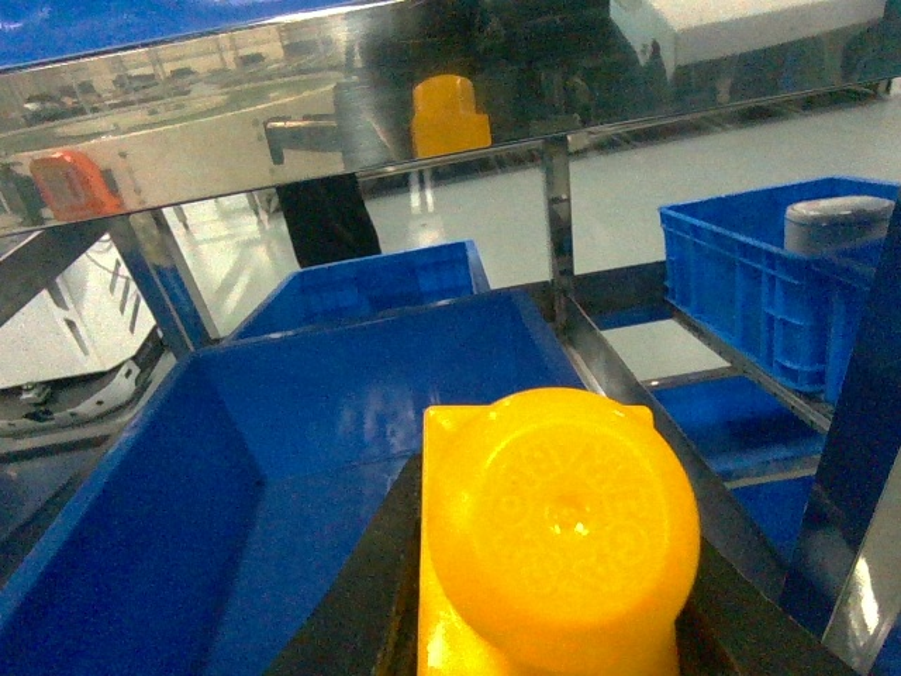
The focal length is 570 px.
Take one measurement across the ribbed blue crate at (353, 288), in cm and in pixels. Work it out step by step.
Physical size ≈ 33.0 cm
Edge pixels: (260, 305), (481, 266)
Size in pixels = sqrt((481 - 260)^2 + (305 - 266)^2) = 224 px
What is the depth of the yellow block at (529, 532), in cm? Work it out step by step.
Physical size ≈ 3.0 cm
Edge pixels: (423, 532), (698, 532)
Size in pixels = 698 - 423 = 275 px
Distance = focal length * physical size / size in pixels = 570 * 3.0 / 275 = 6.2 cm
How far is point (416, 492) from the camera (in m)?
0.081
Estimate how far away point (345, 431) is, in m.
0.622
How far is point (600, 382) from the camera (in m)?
0.766
